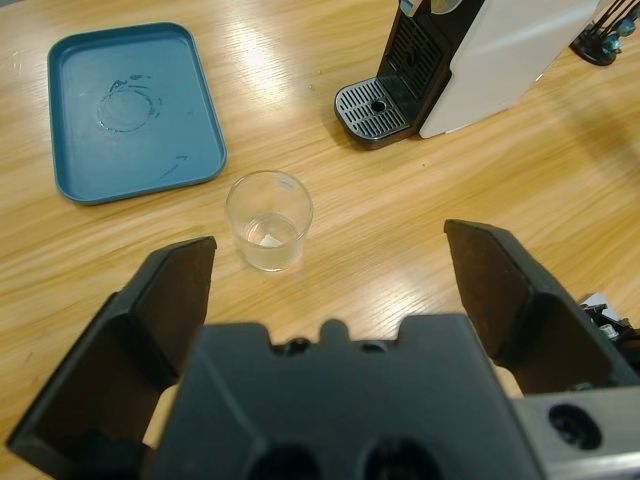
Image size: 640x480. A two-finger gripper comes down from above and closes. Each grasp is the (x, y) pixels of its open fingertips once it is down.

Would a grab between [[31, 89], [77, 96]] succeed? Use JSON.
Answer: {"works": true}

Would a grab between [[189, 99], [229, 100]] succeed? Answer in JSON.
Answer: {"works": true}

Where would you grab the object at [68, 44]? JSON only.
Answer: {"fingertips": [[43, 105], [65, 102]]}

